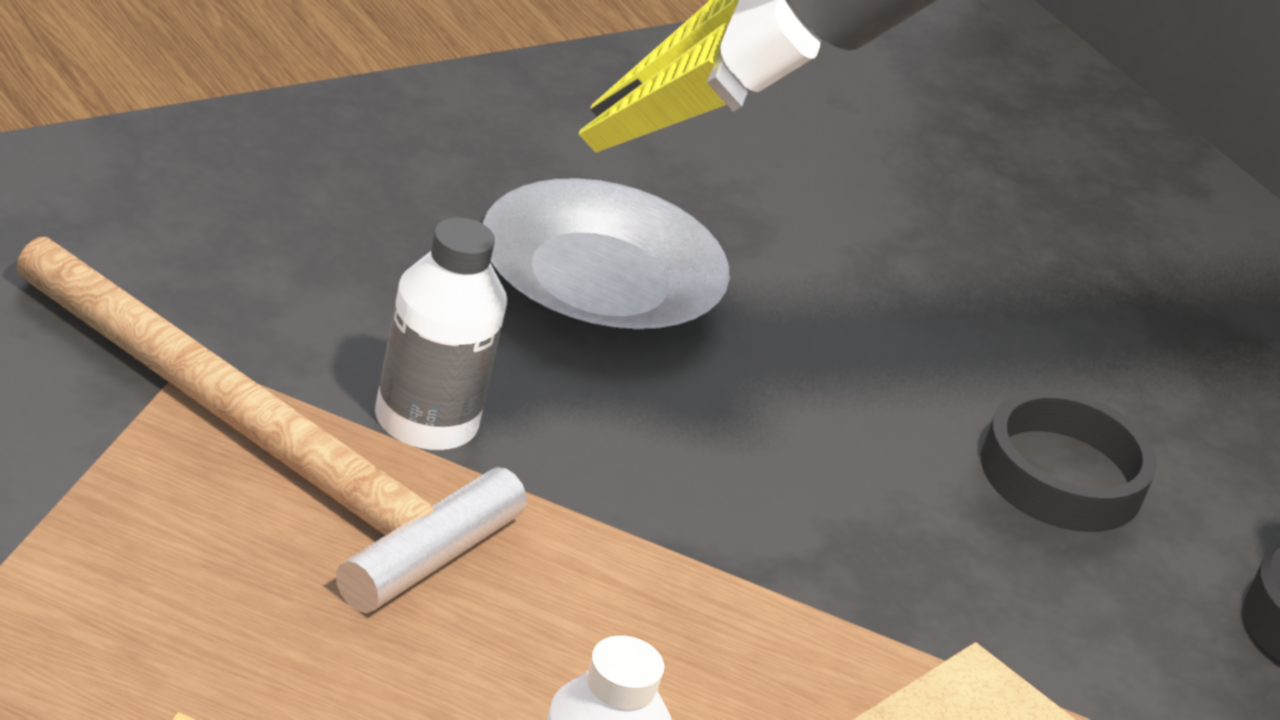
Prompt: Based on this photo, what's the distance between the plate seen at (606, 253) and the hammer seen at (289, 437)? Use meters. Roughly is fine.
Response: The Euclidean distance from the plate seen at (606, 253) to the hammer seen at (289, 437) measures 0.3 m.

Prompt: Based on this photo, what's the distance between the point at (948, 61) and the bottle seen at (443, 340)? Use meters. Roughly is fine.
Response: The Euclidean distance from the point at (948, 61) to the bottle seen at (443, 340) measures 0.6 m.

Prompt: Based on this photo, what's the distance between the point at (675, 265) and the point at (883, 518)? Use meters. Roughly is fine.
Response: The Euclidean distance from the point at (675, 265) to the point at (883, 518) measures 0.2 m.

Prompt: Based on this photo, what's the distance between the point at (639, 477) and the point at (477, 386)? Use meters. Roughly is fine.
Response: The Euclidean distance from the point at (639, 477) to the point at (477, 386) measures 0.1 m.

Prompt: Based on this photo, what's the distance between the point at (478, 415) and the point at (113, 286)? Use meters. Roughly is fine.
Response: The Euclidean distance from the point at (478, 415) to the point at (113, 286) measures 0.2 m.

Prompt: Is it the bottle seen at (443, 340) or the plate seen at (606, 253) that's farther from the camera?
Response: Of the two, the bottle seen at (443, 340) and the plate seen at (606, 253), the farther is the plate.

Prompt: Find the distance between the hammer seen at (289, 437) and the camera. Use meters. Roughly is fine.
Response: From where the picture was taken, the hammer seen at (289, 437) is about 1.4 m away.

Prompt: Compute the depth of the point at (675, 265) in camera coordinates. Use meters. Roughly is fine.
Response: The distance between the camera and the point at (675, 265) comes out to 1.6 m.

